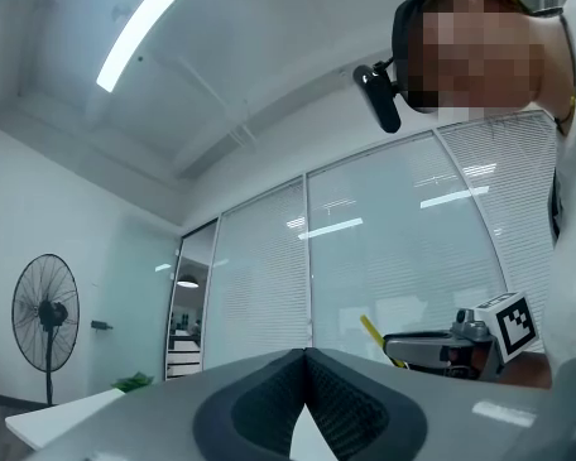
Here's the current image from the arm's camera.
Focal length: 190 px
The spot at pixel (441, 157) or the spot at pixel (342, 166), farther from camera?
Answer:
spot at pixel (342, 166)
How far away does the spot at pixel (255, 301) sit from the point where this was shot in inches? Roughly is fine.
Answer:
54
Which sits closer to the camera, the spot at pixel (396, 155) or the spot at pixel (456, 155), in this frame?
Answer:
spot at pixel (456, 155)
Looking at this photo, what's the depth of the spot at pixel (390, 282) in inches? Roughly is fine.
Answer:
37
